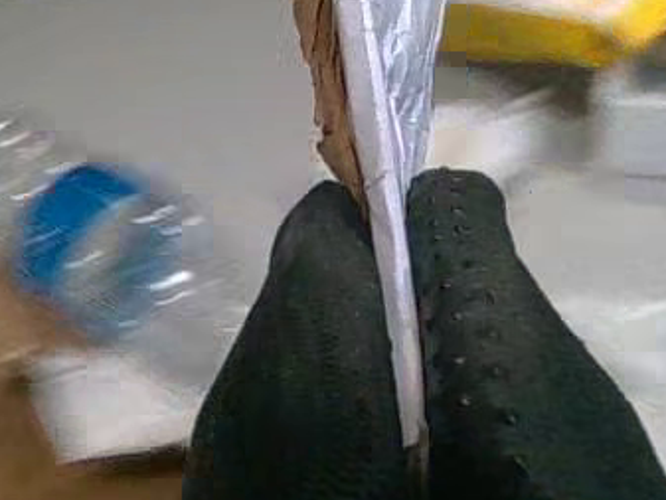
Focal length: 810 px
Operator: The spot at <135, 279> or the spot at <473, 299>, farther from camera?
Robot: The spot at <135, 279>.
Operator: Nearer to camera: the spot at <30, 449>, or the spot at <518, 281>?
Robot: The spot at <518, 281>.
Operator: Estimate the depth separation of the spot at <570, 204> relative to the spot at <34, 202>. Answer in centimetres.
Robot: About 5.3 centimetres.
